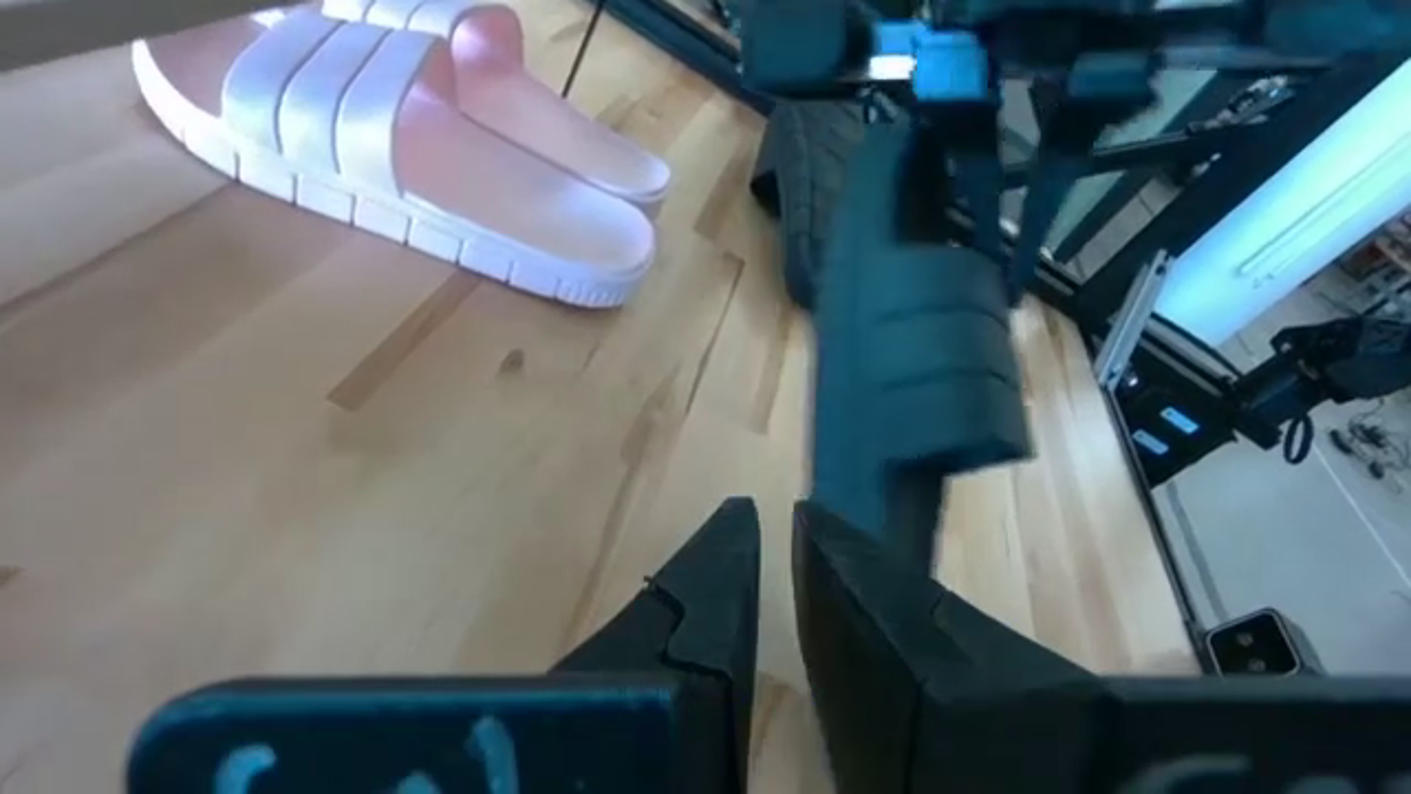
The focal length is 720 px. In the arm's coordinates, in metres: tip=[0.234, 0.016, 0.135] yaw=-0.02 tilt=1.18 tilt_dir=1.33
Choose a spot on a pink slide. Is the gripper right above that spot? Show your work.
Pink slide: at (305, 100)
Where the gripper would land: below the picture
Gap right in the picture: about -0.147 m
Gap up in the picture: about 0.243 m
Picture right, in the arm's axes = (cos(yaw), sin(yaw)) = (cos(-0.02), sin(-0.02)) = (1.000, -0.020)
Picture up, in the arm's axes = (-sin(yaw), cos(yaw)) = (0.020, 1.000)
Move = gap right * picture right + gap up * picture up = -0.147 * (1.000, -0.020) + 0.243 * (0.020, 1.000) = (-0.142, 0.246) m
Target = tip + move = (0.234, 0.016) + (-0.142, 0.246) = (0.092, 0.262) m
Length of the move = sqrt((-0.142)^2 + 0.246^2) = 0.284 m
Lined up (within 0.02 m)? 0.284 >= 0.02, so no
